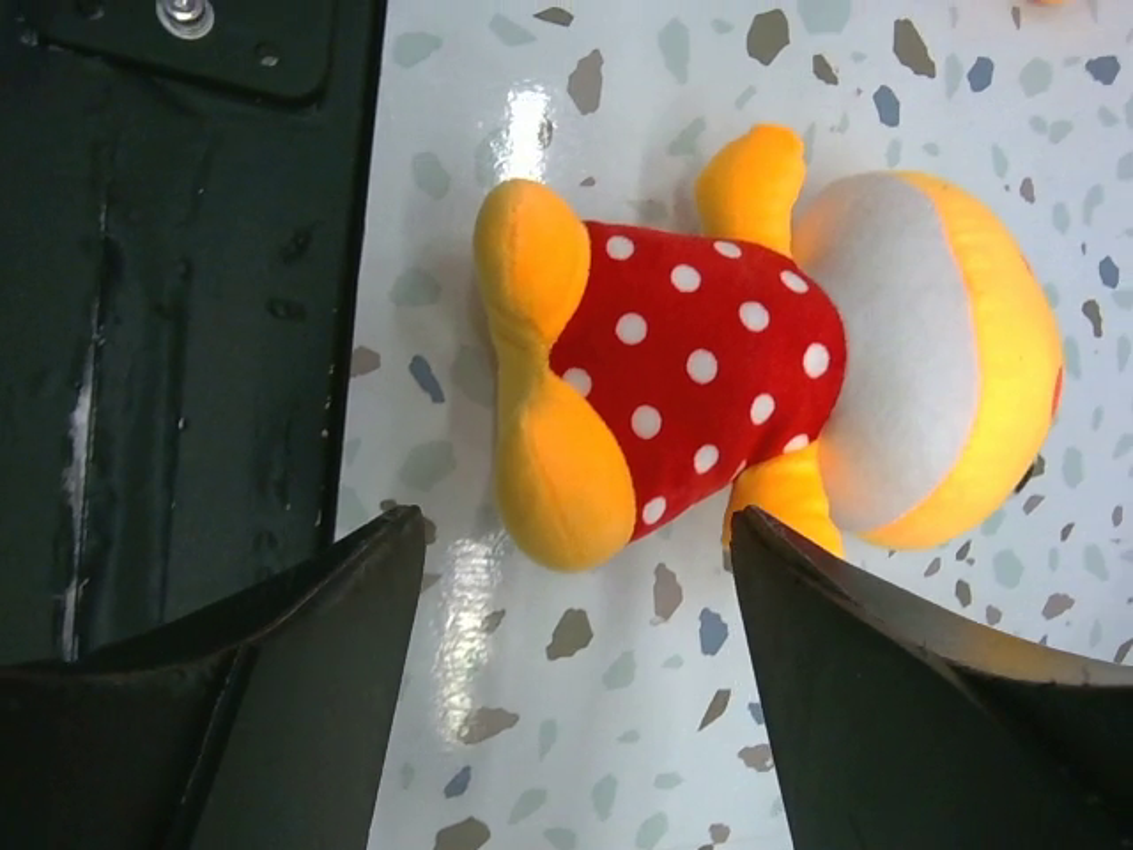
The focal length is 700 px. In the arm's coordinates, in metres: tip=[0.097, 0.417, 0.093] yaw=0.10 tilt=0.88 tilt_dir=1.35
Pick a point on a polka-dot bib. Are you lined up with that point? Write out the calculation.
Polka-dot bib: at (701, 346)
Where the gripper would land if lowered straight down: (560, 512)
Error right in the image ≈ 0.040 m
Error up in the image ≈ 0.039 m
Image right, in the arm's axes = (cos(yaw), sin(yaw)) = (cos(0.10), sin(0.10)) = (0.995, 0.100)
Image up, in the arm's axes = (-sin(yaw), cos(yaw)) = (-0.100, 0.995)
Move = error right × image right + error up × image up = 0.040 × (0.995, 0.100) + 0.039 × (-0.100, 0.995) = (0.036, 0.043) m
Target = tip + move = (0.097, 0.417) + (0.036, 0.043) = (0.133, 0.460) m
Length of the move = √(0.036² + 0.043²) = 0.056 m
Lined up (within 0.02 m)? 0.056 ≥ 0.02, so no
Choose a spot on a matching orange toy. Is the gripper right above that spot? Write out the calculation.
Matching orange toy: at (847, 367)
Where the gripper would land if lowered straight down: (560, 512)
Error right in the image ≈ 0.081 m
Error up in the image ≈ 0.034 m
Image right, in the arm's axes = (cos(yaw), sin(yaw)) = (cos(0.10), sin(0.10)) = (0.995, 0.100)
Image up, in the arm's axes = (-sin(yaw), cos(yaw)) = (-0.100, 0.995)
Move = error right × image right + error up × image up = 0.081 × (0.995, 0.100) + 0.034 × (-0.100, 0.995) = (0.077, 0.042) m
Target = tip + move = (0.097, 0.417) + (0.077, 0.042) = (0.174, 0.459) m
Length of the move = √(0.077² + 0.042²) = 0.088 m
Lined up (within 0.02 m)? 0.088 ≥ 0.02, so no
